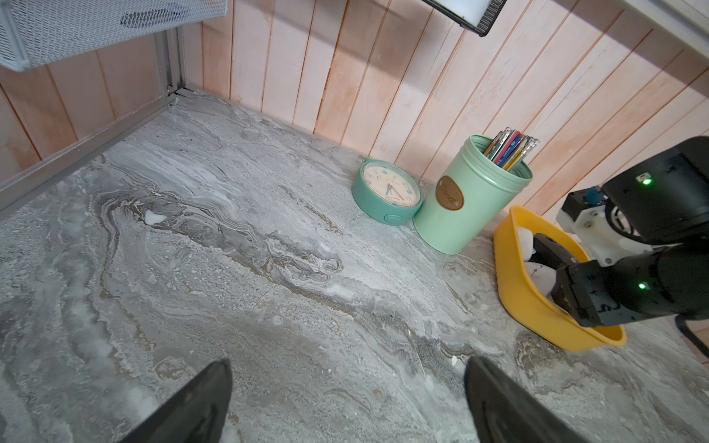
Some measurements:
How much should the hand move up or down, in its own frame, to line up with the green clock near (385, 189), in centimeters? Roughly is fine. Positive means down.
5

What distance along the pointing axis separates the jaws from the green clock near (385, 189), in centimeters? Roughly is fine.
34

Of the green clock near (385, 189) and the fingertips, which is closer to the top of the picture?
the green clock near (385, 189)

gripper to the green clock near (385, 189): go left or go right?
right

